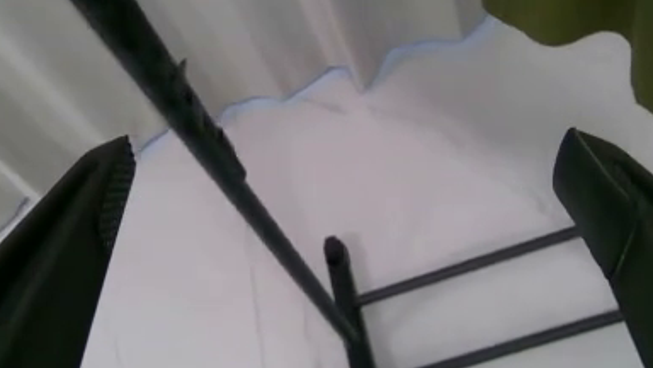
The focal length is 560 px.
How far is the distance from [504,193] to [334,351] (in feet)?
1.269

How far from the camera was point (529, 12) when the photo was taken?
1.690 ft

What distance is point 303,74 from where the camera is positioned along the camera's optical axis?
1.201 m

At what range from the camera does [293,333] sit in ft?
2.998

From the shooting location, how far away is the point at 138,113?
1.193 m

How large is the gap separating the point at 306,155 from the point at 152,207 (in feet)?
1.175

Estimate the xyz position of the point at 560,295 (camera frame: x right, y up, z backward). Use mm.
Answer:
(341, -163, -823)

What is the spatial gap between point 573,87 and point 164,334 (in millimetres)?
877

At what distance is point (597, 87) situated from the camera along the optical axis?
1.012 metres

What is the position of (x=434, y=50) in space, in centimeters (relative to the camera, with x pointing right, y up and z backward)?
(23.3, 29.0, -119.7)

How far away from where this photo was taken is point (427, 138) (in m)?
1.059

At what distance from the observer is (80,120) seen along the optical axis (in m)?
1.158

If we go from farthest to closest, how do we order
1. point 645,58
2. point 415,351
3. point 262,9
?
point 262,9 > point 415,351 > point 645,58

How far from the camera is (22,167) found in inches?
45.85

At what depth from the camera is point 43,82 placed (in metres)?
1.068

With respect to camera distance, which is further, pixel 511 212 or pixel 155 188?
pixel 155 188

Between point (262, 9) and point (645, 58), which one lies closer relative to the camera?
point (645, 58)

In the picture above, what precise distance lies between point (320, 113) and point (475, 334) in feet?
1.867

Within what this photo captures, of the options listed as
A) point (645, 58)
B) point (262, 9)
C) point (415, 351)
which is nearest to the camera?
point (645, 58)

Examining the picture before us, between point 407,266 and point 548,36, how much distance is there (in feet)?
1.619

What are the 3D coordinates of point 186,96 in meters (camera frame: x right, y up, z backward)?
(-0.117, 0.073, -0.450)

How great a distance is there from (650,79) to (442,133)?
0.592 m

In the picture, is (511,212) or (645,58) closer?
(645,58)
